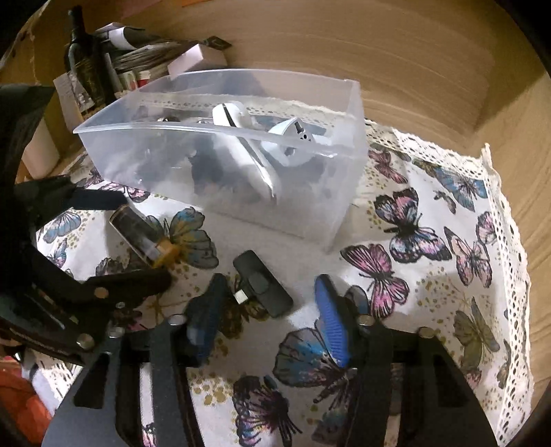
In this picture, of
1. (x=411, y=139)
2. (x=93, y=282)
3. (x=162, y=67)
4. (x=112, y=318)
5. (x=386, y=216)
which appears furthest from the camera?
(x=162, y=67)

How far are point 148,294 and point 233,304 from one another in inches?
1.98

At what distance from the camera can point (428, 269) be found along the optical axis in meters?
0.124

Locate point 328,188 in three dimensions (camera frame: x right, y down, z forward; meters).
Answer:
(0.028, -0.019, 0.098)

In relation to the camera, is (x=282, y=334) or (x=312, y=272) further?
(x=312, y=272)

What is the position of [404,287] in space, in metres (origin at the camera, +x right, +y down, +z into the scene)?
(0.090, 0.040, 0.119)

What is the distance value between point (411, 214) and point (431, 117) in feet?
0.721

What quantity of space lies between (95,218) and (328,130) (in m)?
0.279

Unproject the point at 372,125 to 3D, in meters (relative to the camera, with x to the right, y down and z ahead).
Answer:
(0.134, -0.135, 0.234)

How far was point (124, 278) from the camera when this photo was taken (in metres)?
0.088

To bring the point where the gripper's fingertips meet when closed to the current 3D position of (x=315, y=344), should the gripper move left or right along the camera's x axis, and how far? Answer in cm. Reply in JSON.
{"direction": "right", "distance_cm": 2.4}

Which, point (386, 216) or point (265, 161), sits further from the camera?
point (386, 216)

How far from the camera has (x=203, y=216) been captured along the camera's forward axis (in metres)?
0.153

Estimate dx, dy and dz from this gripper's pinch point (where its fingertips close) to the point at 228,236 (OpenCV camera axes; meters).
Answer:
(-0.029, -0.031, 0.014)

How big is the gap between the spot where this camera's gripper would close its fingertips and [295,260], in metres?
0.022

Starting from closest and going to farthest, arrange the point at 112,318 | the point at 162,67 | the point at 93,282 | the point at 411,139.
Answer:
the point at 93,282 < the point at 112,318 < the point at 411,139 < the point at 162,67

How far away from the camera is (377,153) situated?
8.09 inches

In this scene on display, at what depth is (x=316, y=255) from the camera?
0.440 feet

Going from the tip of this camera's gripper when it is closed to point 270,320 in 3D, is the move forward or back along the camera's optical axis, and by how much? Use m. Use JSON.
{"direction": "back", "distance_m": 0.018}

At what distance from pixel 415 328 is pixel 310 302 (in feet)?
0.239

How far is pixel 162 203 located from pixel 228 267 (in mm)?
85

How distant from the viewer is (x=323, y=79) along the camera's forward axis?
184 mm

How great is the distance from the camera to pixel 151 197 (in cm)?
16.6

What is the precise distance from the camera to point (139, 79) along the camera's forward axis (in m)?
0.237

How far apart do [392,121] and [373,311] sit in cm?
30.0

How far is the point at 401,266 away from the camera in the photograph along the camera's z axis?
12.9 centimetres

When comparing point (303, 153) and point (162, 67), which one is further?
point (162, 67)
